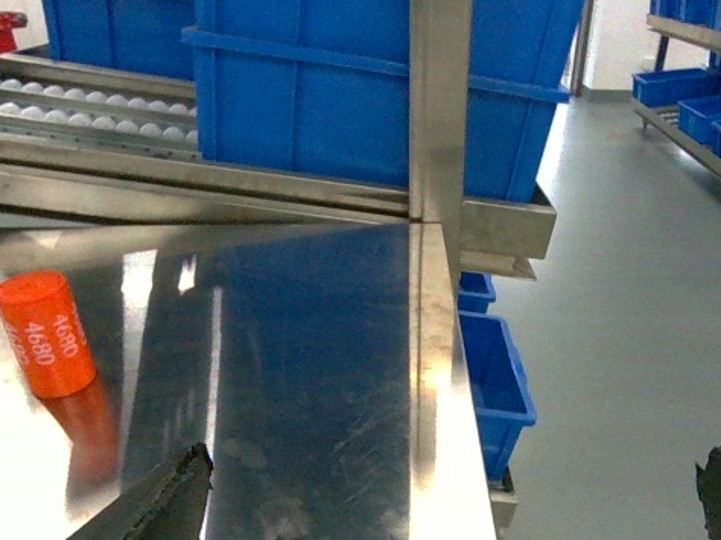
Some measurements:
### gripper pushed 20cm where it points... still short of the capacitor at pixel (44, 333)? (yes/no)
Yes

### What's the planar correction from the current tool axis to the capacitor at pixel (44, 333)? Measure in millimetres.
261mm to the left, then 148mm down

